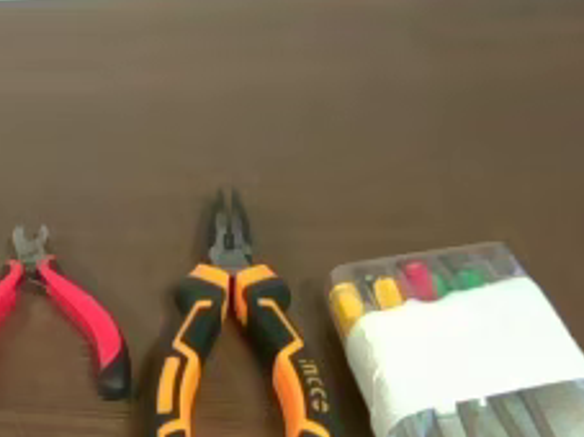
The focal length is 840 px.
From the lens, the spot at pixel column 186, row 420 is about 10.9 inches away.
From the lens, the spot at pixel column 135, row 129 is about 18.0 inches away.
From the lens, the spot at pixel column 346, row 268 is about 13.2 inches away.
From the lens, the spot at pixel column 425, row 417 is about 10.6 inches away.
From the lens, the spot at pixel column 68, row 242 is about 14.8 inches away.
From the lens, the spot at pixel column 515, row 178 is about 16.8 inches away.
